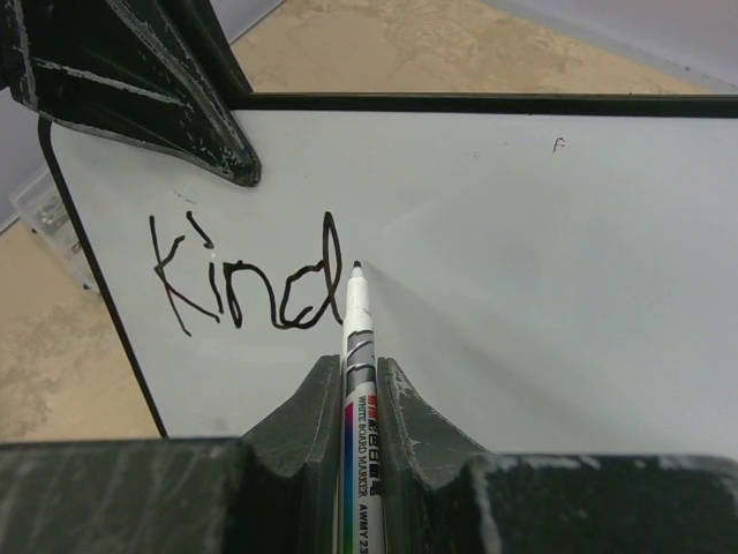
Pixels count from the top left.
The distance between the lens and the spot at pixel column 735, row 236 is 161 mm.
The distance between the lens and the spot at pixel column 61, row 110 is 182 mm.
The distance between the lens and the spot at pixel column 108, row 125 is 186 mm.
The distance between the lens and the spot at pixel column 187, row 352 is 267 mm.
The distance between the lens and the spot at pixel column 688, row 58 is 490 mm.
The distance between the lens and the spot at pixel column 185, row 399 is 288 mm.
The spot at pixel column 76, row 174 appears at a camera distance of 227 mm.
